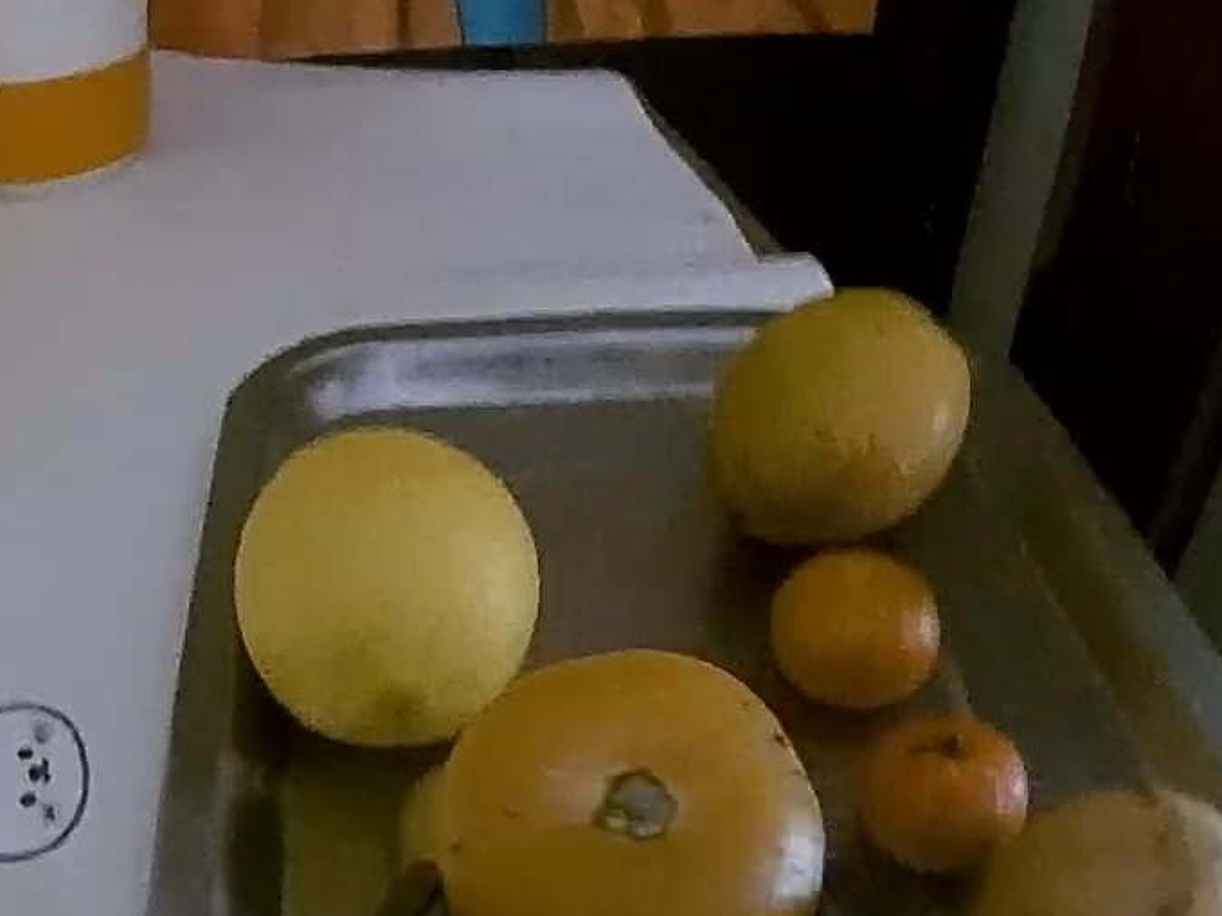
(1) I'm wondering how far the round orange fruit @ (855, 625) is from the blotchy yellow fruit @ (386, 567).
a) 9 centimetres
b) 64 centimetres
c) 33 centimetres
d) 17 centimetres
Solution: a)
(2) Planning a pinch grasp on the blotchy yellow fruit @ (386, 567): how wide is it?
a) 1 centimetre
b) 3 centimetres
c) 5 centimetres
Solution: c)
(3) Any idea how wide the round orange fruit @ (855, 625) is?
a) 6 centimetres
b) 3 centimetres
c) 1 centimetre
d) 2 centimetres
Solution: b)
